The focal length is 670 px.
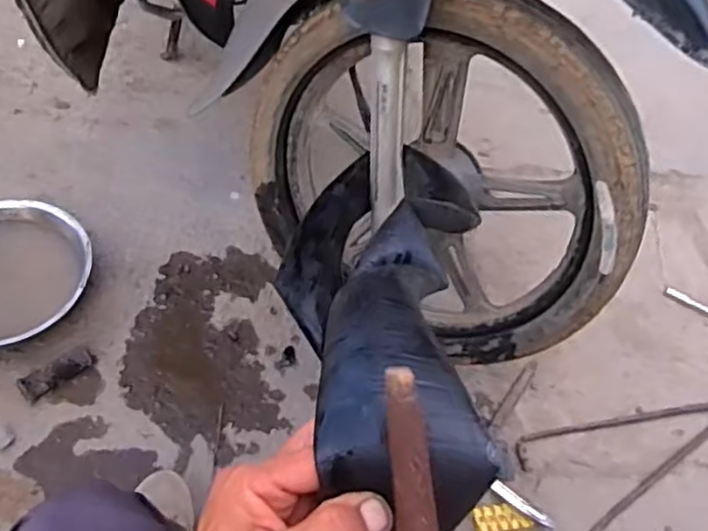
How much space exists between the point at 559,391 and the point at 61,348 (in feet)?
2.618

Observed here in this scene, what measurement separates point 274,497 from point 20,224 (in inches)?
34.46

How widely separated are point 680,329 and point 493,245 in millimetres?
341

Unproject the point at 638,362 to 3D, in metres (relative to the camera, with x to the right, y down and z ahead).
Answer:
(0.465, 0.166, 1.195)

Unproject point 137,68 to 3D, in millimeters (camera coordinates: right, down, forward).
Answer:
(-465, -419, 1434)

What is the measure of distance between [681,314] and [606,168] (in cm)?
58.1

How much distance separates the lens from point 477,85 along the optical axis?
4.879 feet

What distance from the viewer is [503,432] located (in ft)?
3.479

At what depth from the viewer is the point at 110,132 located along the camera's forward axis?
1317 mm

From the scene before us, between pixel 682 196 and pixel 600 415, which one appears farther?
pixel 682 196

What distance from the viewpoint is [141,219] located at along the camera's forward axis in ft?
3.826

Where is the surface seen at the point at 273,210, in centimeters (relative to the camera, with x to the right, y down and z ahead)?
(-13.2, -8.6, 108.0)

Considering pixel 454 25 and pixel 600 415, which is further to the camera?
pixel 600 415

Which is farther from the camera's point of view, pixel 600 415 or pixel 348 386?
pixel 600 415

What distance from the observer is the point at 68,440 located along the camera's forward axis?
89.6 centimetres

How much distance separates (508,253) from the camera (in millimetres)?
1291

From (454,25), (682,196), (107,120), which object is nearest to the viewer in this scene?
(454,25)

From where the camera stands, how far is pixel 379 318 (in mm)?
361

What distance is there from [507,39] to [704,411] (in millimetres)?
715

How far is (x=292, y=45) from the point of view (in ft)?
3.047

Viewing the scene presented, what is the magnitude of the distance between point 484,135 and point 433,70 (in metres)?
0.606

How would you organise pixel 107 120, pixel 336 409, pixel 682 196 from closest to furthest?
1. pixel 336 409
2. pixel 107 120
3. pixel 682 196

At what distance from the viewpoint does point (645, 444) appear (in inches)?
43.41
